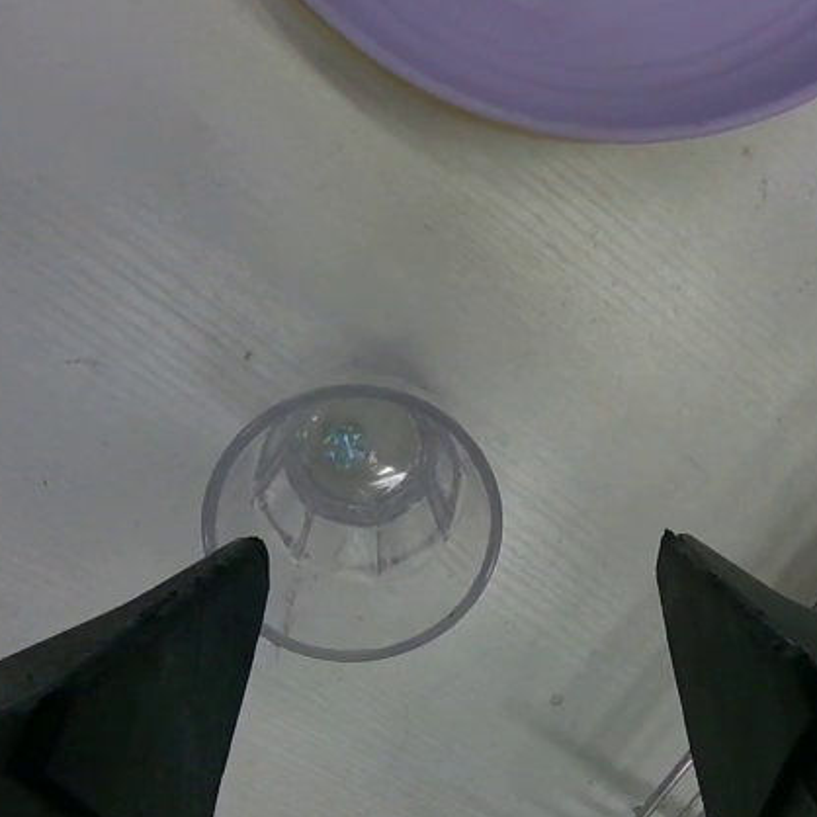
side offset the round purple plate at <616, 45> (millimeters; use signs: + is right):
+35
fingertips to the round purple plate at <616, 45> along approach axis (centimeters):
12
